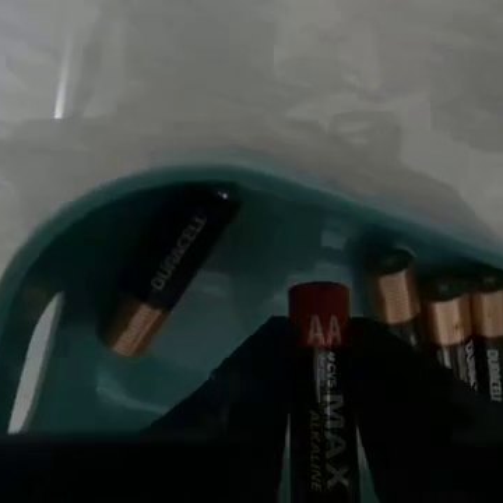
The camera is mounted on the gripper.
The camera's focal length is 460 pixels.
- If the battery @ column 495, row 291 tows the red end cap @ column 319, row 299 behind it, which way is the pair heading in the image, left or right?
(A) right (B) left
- (A)
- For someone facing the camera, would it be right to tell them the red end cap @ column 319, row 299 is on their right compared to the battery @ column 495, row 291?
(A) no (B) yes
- (B)
